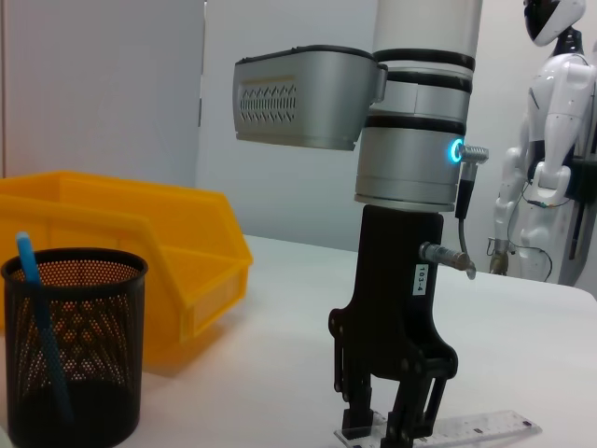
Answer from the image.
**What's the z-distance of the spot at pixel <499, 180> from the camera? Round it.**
approx. 247 cm

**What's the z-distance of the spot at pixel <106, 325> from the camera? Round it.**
approx. 33 cm

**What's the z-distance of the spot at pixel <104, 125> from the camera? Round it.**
approx. 68 cm

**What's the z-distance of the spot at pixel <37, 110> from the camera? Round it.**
approx. 57 cm

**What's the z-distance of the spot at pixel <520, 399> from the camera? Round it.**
approx. 45 cm

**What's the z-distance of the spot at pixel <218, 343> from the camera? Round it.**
approx. 50 cm

